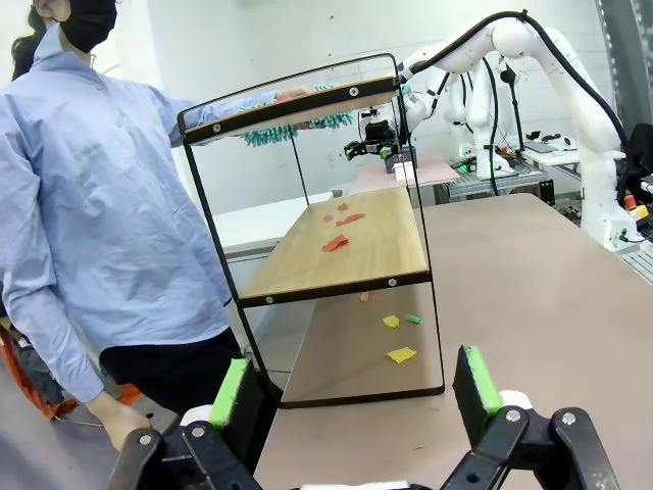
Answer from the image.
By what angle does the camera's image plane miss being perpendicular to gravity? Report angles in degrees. Roughly 72°
